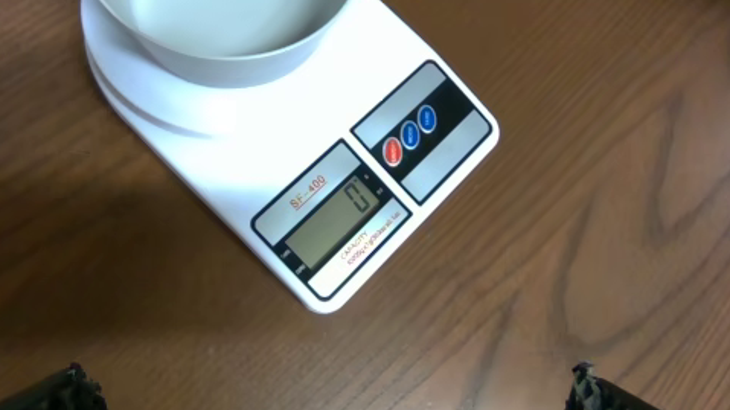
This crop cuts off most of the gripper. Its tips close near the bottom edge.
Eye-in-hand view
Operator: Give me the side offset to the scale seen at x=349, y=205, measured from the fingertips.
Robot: 0.6 cm right
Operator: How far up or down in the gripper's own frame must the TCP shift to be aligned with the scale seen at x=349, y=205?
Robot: 2.9 cm down
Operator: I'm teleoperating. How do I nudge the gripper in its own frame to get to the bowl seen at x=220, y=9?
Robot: 5.9 cm left; 6.2 cm up; 20.0 cm forward
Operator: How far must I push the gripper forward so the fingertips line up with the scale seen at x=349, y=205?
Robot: 16.4 cm
